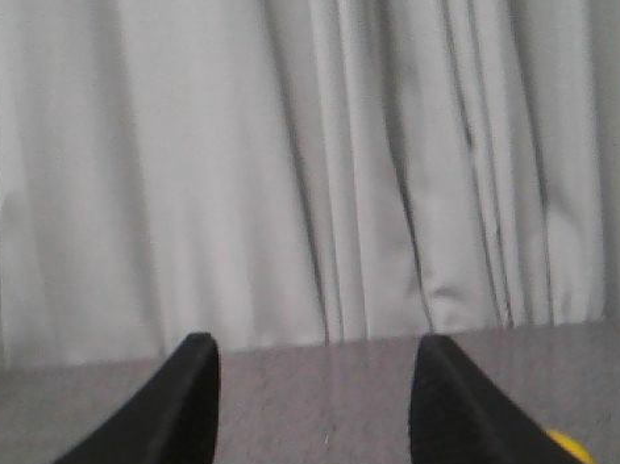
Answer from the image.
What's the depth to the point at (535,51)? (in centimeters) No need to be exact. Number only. 73
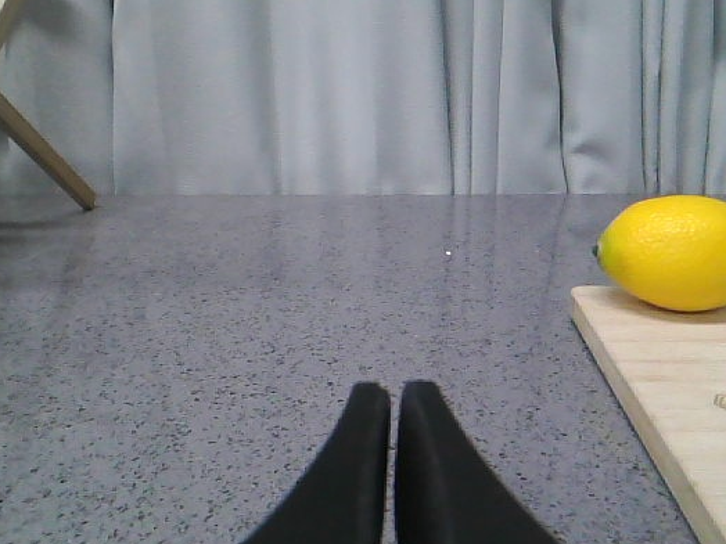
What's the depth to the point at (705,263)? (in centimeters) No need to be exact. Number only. 35
